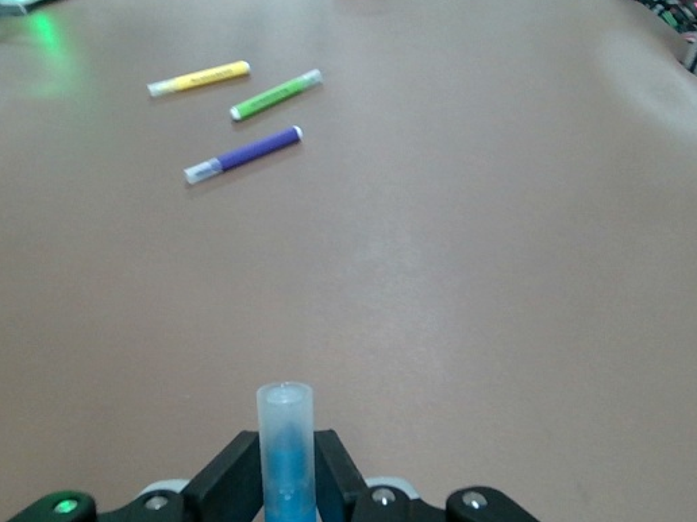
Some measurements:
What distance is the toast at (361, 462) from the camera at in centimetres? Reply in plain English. I can't find the toast in this picture.
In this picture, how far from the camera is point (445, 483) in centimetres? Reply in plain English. That's 30 centimeters.
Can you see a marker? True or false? True
